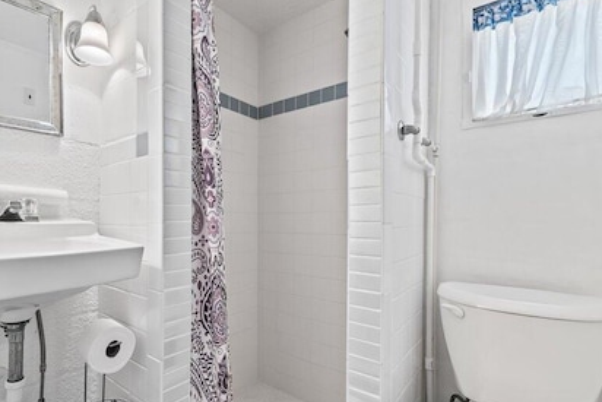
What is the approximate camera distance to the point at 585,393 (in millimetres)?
1120

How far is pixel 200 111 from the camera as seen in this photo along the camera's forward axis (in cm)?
117

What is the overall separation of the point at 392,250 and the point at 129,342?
0.89 metres

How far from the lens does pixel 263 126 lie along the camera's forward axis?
7.04ft

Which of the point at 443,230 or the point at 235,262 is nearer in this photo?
the point at 443,230

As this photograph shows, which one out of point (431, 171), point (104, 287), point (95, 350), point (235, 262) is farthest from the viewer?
point (235, 262)

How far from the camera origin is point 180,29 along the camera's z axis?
109 centimetres

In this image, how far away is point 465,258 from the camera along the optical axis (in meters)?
1.54

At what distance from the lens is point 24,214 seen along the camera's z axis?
996 mm

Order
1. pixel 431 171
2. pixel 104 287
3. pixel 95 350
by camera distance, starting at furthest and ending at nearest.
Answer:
pixel 431 171 → pixel 104 287 → pixel 95 350

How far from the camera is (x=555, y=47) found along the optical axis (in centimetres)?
146

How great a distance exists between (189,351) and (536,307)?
1.11 meters

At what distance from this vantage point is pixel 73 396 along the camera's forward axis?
44.8 inches

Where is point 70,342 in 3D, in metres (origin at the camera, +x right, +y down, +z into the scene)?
(-0.88, 0.54, 1.14)

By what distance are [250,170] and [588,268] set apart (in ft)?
5.20

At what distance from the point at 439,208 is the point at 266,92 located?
4.02ft

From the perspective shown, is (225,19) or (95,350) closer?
(95,350)

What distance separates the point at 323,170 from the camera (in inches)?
74.6

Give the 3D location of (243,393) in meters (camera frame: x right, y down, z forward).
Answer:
(-0.36, 1.16, 1.91)

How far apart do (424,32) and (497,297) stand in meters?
1.07

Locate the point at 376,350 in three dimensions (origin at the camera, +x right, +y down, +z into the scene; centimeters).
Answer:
(21, 45, 102)

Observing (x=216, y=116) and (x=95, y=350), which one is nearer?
(x=95, y=350)

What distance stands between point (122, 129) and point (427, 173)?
50.4 inches
